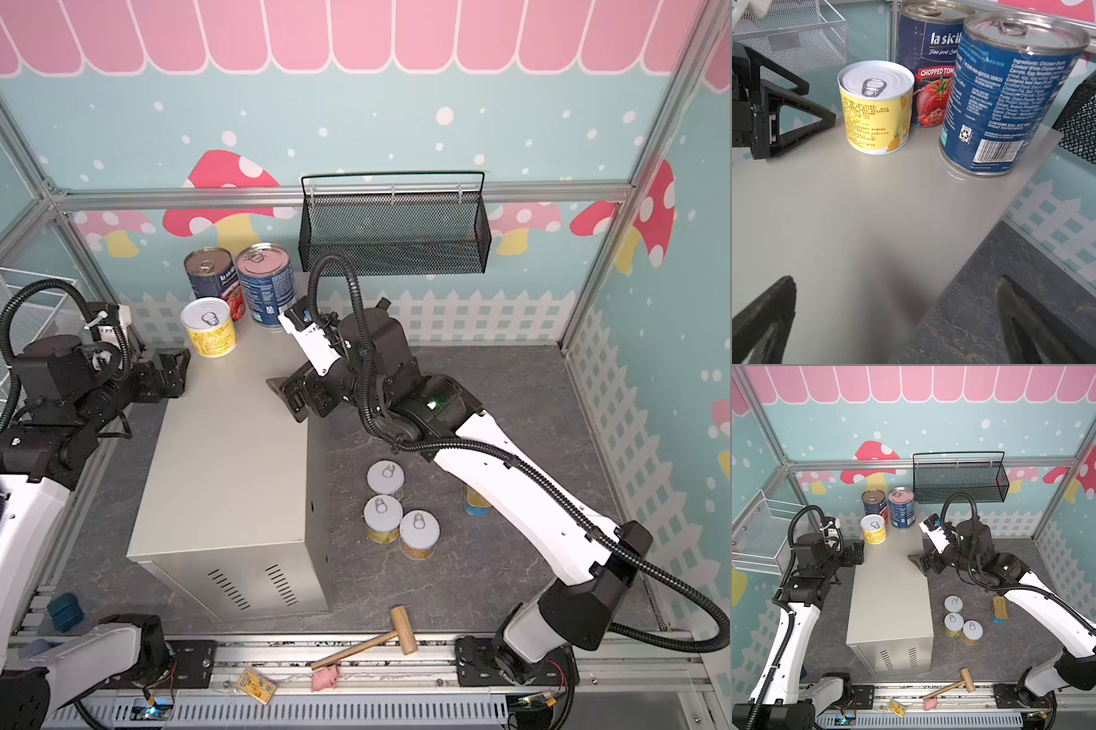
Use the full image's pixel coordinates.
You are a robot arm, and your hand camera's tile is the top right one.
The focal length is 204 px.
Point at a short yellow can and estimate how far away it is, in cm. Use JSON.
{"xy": [876, 107], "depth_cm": 18.0}
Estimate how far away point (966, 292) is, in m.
0.458
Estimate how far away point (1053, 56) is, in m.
0.125
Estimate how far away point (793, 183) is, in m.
0.191
